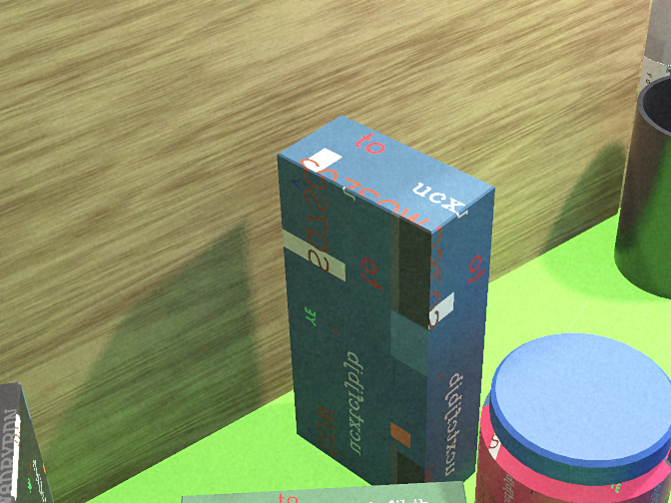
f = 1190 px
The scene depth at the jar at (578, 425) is 481 millimeters.
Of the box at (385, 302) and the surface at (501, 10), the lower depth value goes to the box at (385, 302).
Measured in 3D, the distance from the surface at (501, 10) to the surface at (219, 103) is 169 millimeters.
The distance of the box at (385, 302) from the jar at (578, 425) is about 96 millimeters.
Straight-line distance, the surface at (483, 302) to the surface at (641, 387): 78 millimeters.
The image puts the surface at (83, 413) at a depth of 564 millimeters.
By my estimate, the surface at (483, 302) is 529 millimeters from the camera.
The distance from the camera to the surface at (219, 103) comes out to 519 millimeters.
